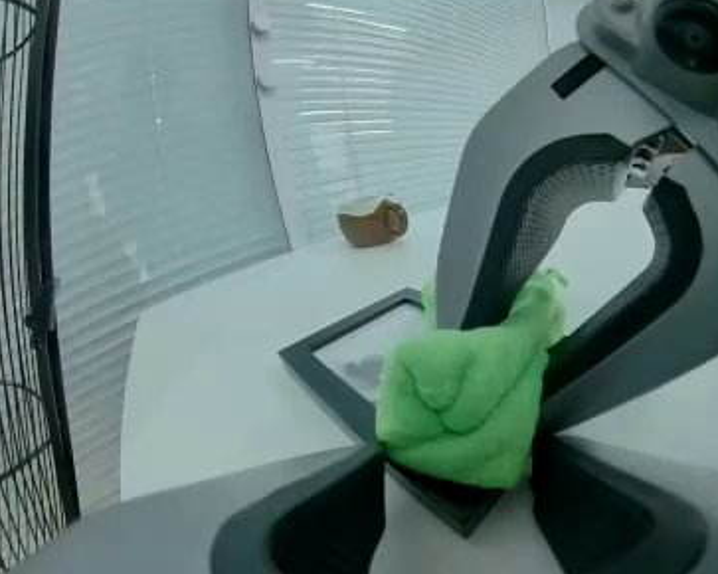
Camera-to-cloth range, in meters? about 0.09m
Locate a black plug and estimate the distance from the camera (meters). black plug not found
